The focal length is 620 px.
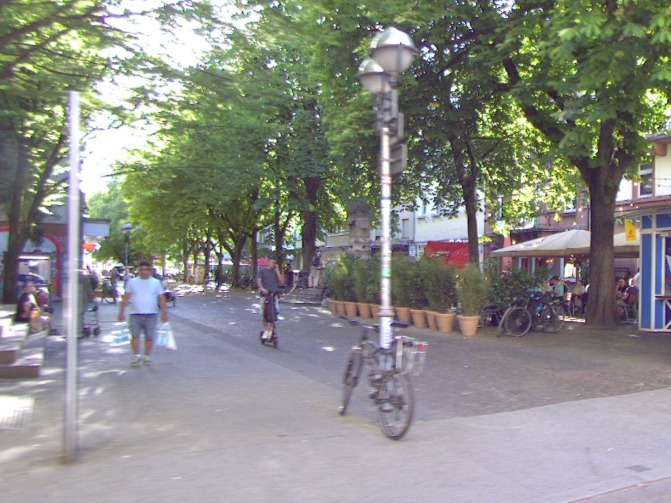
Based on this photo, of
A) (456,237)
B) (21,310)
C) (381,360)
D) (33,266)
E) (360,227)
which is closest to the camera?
(381,360)

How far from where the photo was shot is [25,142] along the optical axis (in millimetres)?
20298

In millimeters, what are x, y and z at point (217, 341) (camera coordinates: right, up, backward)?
(-2413, -1834, -13524)

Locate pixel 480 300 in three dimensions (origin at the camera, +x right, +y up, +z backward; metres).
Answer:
(3.68, -1.18, -15.36)

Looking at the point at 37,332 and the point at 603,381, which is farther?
the point at 37,332

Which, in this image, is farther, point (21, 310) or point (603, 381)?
point (21, 310)

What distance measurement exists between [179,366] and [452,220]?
120 ft

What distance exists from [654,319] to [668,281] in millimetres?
947

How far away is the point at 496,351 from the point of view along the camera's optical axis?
11.3m

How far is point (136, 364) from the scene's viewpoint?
409 inches

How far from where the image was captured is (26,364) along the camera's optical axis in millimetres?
9399

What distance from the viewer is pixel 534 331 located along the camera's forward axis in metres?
14.0

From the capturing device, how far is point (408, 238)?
4973 centimetres

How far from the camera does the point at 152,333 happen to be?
11.1 meters

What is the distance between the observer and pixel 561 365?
9.65 m

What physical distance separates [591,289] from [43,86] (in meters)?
13.0

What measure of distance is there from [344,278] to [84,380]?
13620mm

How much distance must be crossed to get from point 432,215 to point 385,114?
136 feet

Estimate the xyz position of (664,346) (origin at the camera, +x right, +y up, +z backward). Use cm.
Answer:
(625, -173, -1104)

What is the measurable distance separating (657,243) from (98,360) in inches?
490

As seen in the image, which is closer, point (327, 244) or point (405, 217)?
point (405, 217)

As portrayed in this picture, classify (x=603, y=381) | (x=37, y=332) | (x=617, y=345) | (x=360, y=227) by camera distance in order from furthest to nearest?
(x=360, y=227)
(x=37, y=332)
(x=617, y=345)
(x=603, y=381)

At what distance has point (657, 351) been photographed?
10321 millimetres
